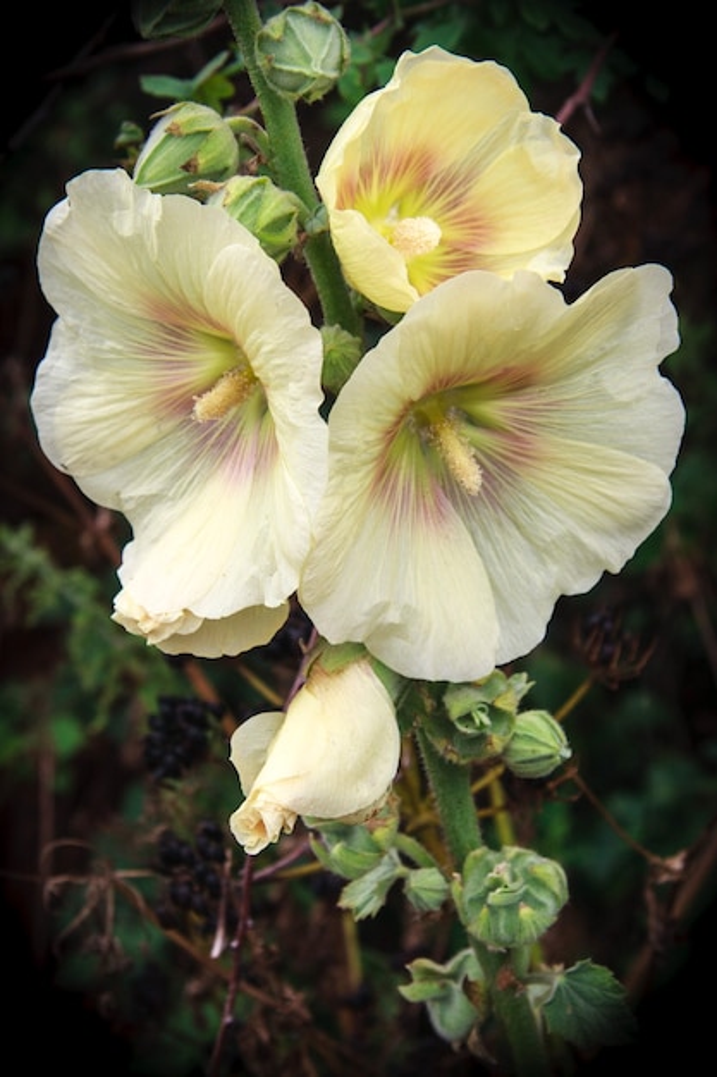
Of pixel (619,668) and the unopened flower bud at (509,895), nearest the camera position is the unopened flower bud at (509,895).
Judging by eye, the hollyhock flower at (183,408) is 400 millimetres from the camera.
The flower stalk at (489,960) lies at roughly 413 millimetres from the camera.
Pixel (547,568) is at a depth of 389 millimetres.
